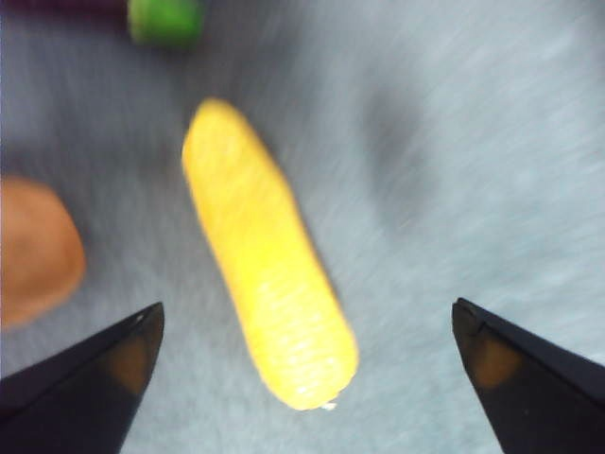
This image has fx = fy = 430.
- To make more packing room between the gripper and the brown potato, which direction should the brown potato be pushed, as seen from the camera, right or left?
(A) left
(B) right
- A
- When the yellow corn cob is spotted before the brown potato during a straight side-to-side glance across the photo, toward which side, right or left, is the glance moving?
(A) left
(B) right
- A
